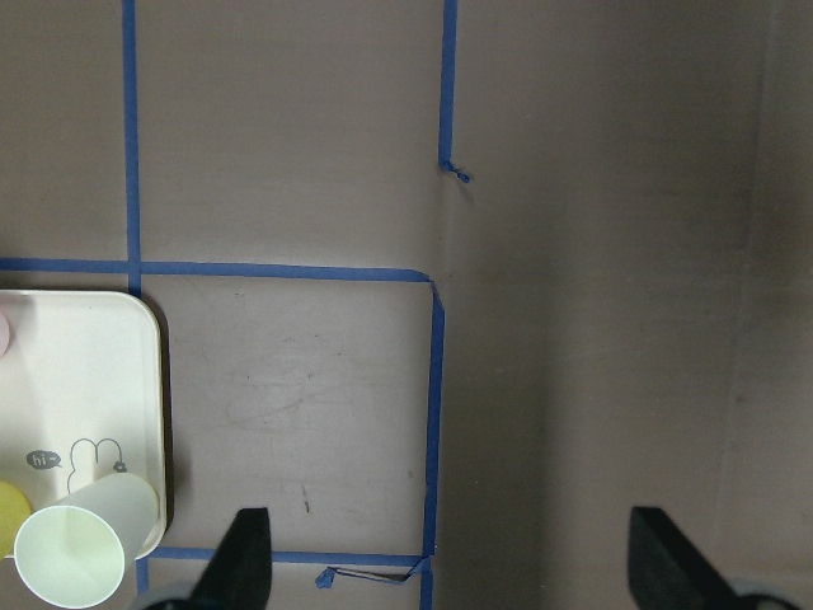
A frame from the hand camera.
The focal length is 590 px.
[request] Please report the left/right offset of the cup at pixel (78, 545) from the gripper.
A: 10.7 in to the right
B: 10.7 in to the left
[reply] B
[request] by how far is the cup at pixel (78, 545) above or below the gripper axis in the wrist cam image
A: 6.3 in down
B: 6.3 in up
[reply] A
[request] Question for the scene: gripper goes 5 in ahead in its facing direction — is the cup at pixel (78, 545) still beyond it?
A: No
B: Yes
[reply] B
